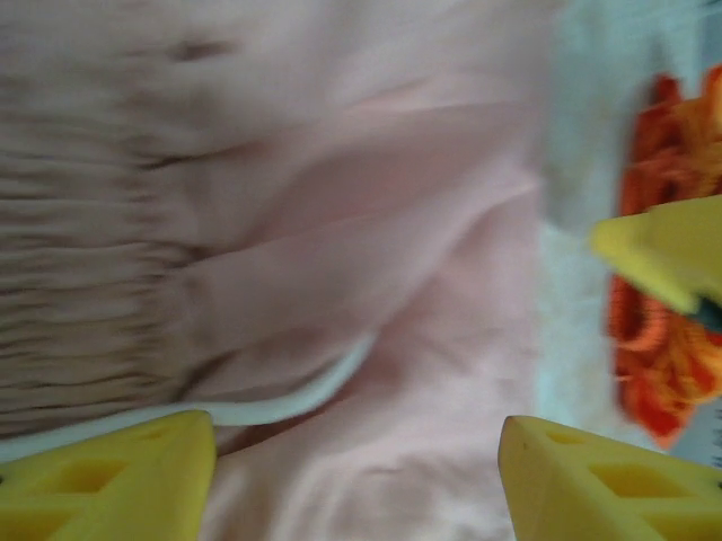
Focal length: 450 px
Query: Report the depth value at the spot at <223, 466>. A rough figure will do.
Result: It's roughly 5in from the lens.
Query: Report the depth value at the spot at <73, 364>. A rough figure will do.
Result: It's roughly 4in from the lens.
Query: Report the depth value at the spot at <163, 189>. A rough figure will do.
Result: It's roughly 5in from the lens.
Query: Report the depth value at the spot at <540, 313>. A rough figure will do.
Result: It's roughly 11in from the lens.
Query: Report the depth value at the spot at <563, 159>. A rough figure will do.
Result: It's roughly 12in from the lens.
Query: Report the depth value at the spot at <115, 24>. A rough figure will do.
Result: It's roughly 4in from the lens.
